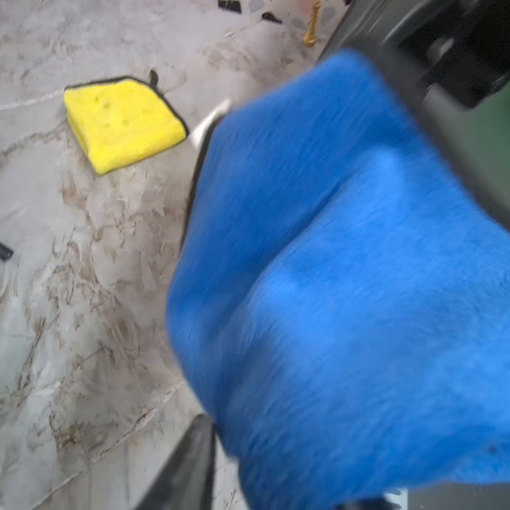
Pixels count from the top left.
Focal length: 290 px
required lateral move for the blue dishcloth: right
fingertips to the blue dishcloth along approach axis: 0.6 in
